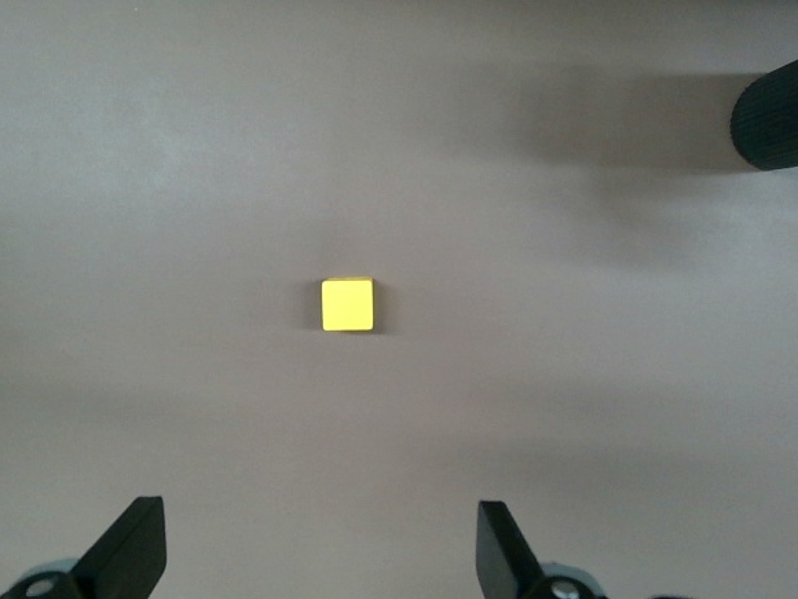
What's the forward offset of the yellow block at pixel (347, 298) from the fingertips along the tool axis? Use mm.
367 mm
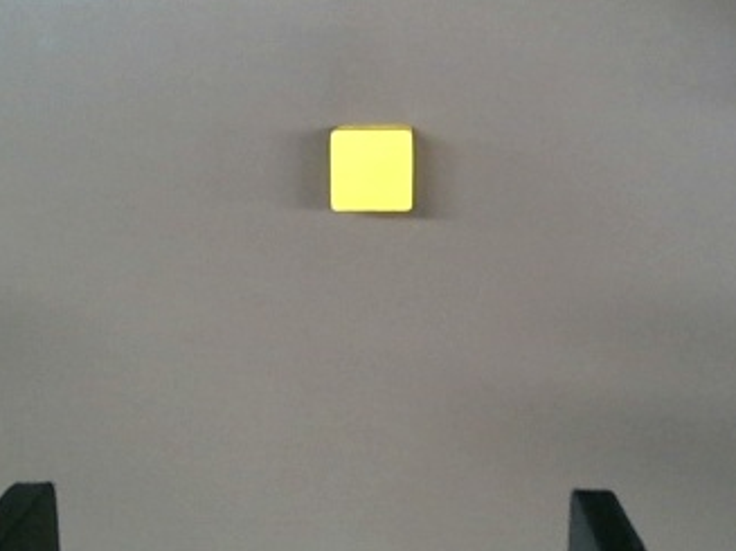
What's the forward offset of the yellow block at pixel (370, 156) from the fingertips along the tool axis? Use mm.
367 mm
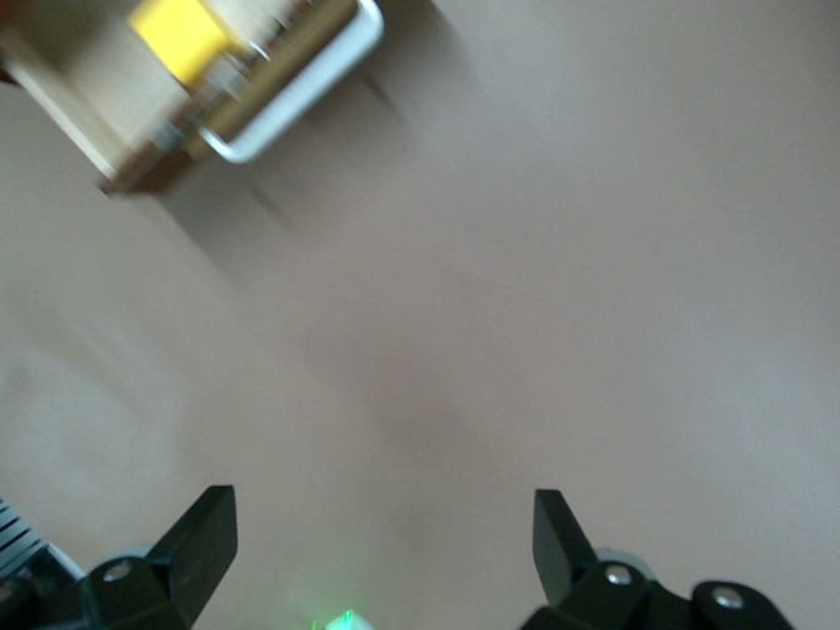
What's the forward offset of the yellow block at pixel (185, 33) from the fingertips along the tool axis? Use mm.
233 mm
